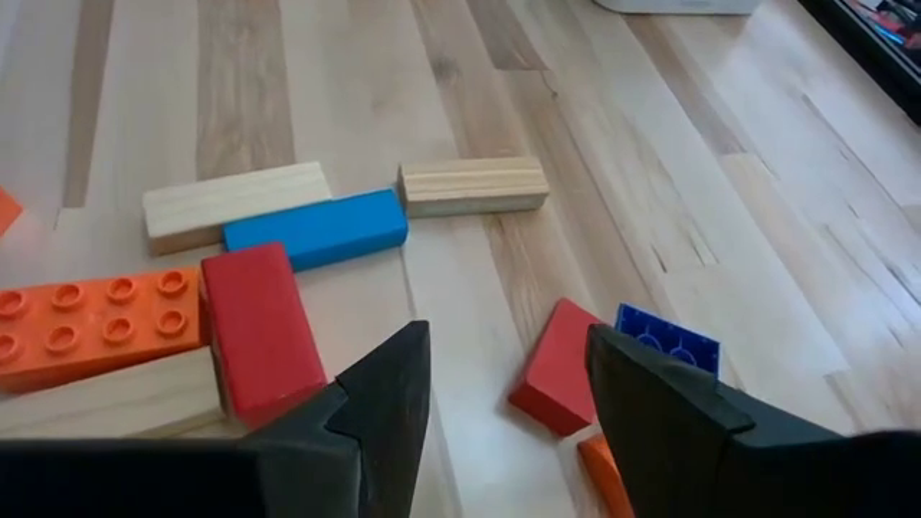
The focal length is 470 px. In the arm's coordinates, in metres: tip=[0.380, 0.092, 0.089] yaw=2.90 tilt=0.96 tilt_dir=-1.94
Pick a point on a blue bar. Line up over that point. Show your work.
Blue bar: pixel (312, 229)
Where the gripper would land: (454, 436)
Gap right in the picture ≈ -0.066 m
Gap up in the picture ≈ 0.079 m
Picture right, in the arm's axes = (cos(yaw), sin(yaw)) = (cos(2.90), sin(2.90)) = (-0.971, 0.239)
Picture up, in the arm's axes = (-sin(yaw), cos(yaw)) = (-0.239, -0.971)
Move = gap right * picture right + gap up * picture up = -0.066 * (-0.971, 0.239) + 0.079 * (-0.239, -0.971) = (0.045, -0.092) m
New position = tip + move = (0.380, 0.092) + (0.045, -0.092) = (0.425, 0.000) m
Distance to move = sqrt(0.045^2 + (-0.092)^2) = 0.102 m
Already lined up (within 0.02 m)? 0.102 >= 0.02, so no
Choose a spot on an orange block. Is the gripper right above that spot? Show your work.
Orange block: pixel (94, 330)
Where the gripper would land: (454, 436)
Gap right in the picture ≈ -0.129 m
Gap up in the picture ≈ 0.024 m
Picture right, in the arm's axes = (cos(yaw), sin(yaw)) = (cos(2.90), sin(2.90)) = (-0.971, 0.239)
Picture up, in the arm's axes = (-sin(yaw), cos(yaw)) = (-0.239, -0.971)
Move = gap right * picture right + gap up * picture up = -0.129 * (-0.971, 0.239) + 0.024 * (-0.239, -0.971) = (0.120, -0.054) m
New position = tip + move = (0.380, 0.092) + (0.120, -0.054) = (0.500, 0.038) m
Distance to move = sqrt(0.120^2 + (-0.054)^2) = 0.132 m
Lined up (within 0.02 m)? 0.132 >= 0.02, so no
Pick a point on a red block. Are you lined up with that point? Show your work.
Red block: pixel (259, 331)
Where the gripper would land: (454, 436)
Gap right in the picture ≈ -0.073 m
Gap up in the picture ≈ 0.024 m
Picture right, in the arm's axes = (cos(yaw), sin(yaw)) = (cos(2.90), sin(2.90)) = (-0.971, 0.239)
Picture up, in the arm's axes = (-sin(yaw), cos(yaw)) = (-0.239, -0.971)
Move = gap right * picture right + gap up * picture up = -0.073 * (-0.971, 0.239) + 0.024 * (-0.239, -0.971) = (0.065, -0.041) m
New position = tip + move = (0.380, 0.092) + (0.065, -0.041) = (0.445, 0.051) m
Distance to move = sqrt(0.065^2 + (-0.041)^2) = 0.077 m
Lined up (within 0.02 m)? 0.077 >= 0.02, so no
